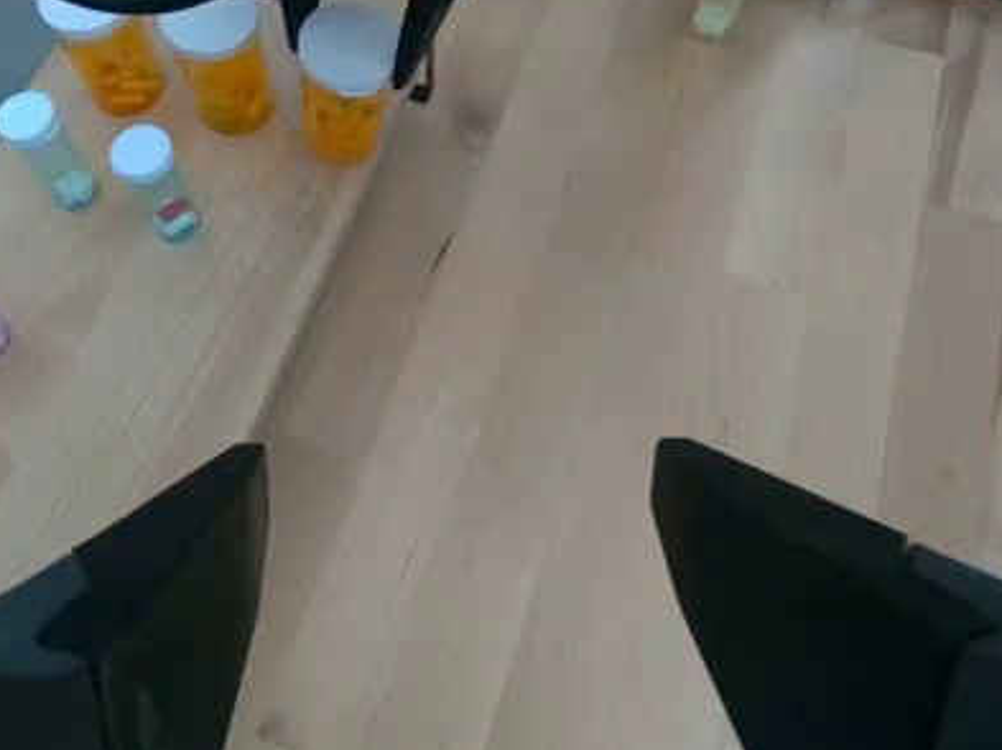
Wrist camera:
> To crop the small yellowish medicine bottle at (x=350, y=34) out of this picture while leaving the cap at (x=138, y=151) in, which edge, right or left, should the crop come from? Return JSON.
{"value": "right"}
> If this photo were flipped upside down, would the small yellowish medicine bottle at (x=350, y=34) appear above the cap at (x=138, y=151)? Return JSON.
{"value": "no"}
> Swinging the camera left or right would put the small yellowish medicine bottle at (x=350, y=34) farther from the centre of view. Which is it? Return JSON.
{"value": "right"}
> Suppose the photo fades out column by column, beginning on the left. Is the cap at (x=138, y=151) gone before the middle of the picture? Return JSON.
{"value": "yes"}
